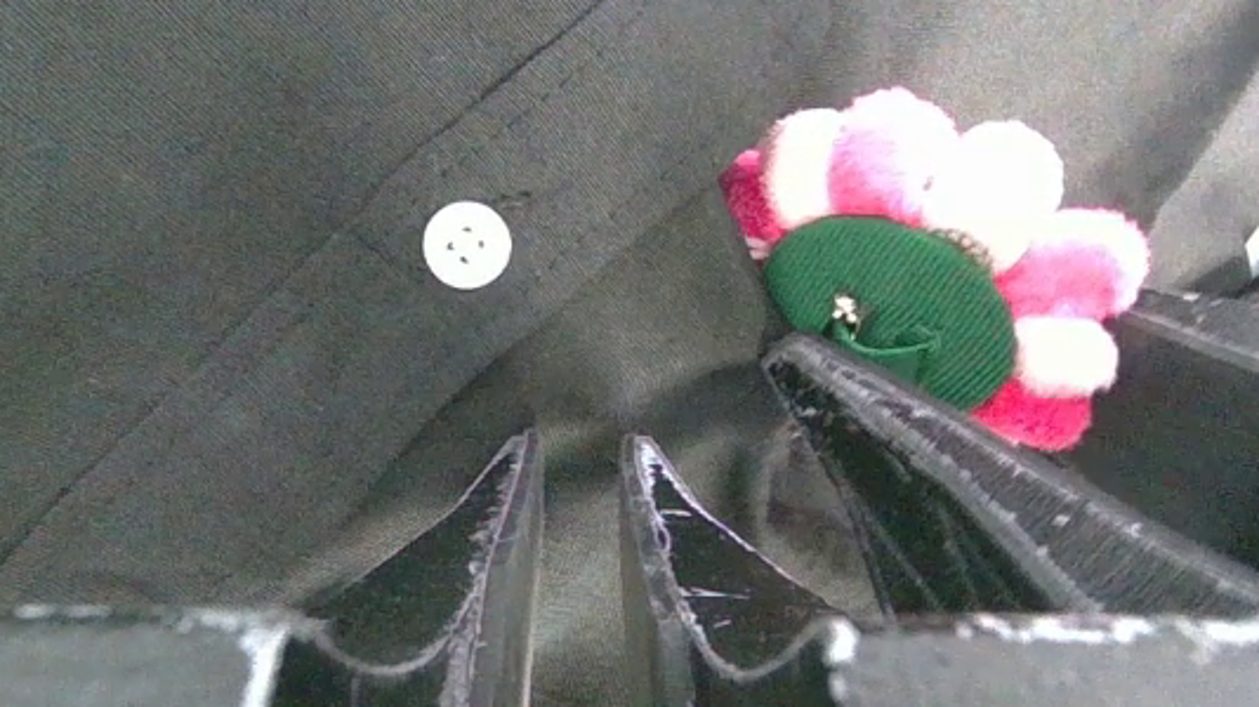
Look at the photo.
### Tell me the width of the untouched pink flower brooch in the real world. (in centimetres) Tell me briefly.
The real width of the untouched pink flower brooch is roughly 3.9 centimeters.

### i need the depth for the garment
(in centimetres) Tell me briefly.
The garment is at a depth of 9.9 centimeters.

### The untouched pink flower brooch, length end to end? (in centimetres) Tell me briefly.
Taking its longest dimension, the untouched pink flower brooch measures about 5.8 centimeters.

